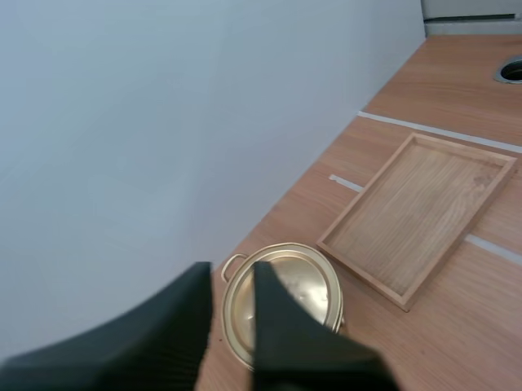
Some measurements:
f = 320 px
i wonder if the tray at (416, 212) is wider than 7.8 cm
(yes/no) yes
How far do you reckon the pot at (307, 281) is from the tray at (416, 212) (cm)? 20.0 cm
